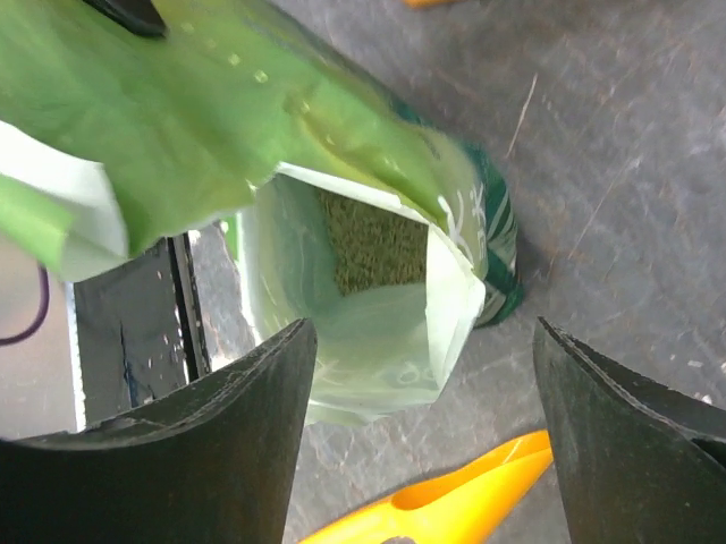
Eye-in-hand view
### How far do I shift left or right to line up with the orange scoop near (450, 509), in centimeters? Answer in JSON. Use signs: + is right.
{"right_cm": 1.4}

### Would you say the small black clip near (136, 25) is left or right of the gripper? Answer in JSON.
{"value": "left"}

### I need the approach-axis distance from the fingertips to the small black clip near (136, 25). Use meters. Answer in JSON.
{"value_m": 0.089}

